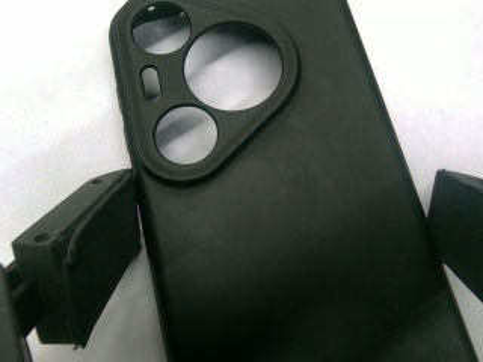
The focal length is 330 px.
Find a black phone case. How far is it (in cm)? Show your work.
Location: (299, 275)
Edge pixels: (141, 210), (404, 161)
Span in pixels = √((404 − 141)² + (210 − 161)²) = 268 px
Real span ≈ 7.4 cm
Distance = focal length × real span / span in pixels = 330 × 7.4 / 268 = 9.1 cm
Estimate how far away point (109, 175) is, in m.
0.084
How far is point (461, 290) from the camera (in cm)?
9.1
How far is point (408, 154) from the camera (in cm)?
10.4
